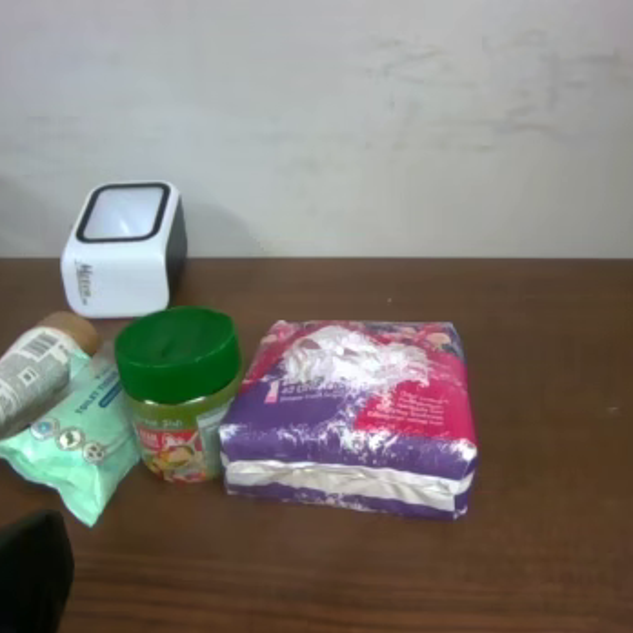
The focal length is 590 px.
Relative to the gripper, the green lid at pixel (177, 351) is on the left.
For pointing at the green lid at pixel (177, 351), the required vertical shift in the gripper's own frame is down.
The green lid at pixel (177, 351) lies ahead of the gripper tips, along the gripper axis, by 8.0 inches.
